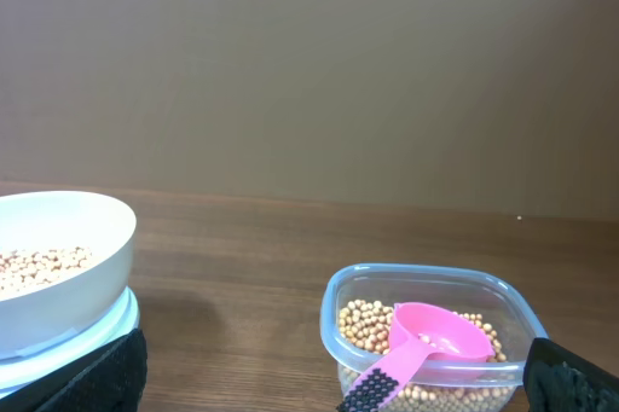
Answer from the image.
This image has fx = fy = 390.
Q: How much reach is still needed along the approach axis to get level with the pink plastic scoop at (431, 331)? Use a full sentence.
A: The along-axis distance from the fingertips to the pink plastic scoop at (431, 331) works out to 177 mm.
Q: How far to the left or right of where the gripper is pointing is the pink plastic scoop at (431, 331)? Use a full sentence.
A: Lining my fingers up with the pink plastic scoop at (431, 331) takes a sideways move of 75 mm right.
Q: sideways offset the bowl at (15, 326) vs gripper
Use a full sentence.
A: For the fingers to line up with the bowl at (15, 326), the hand should shift 200 mm left.
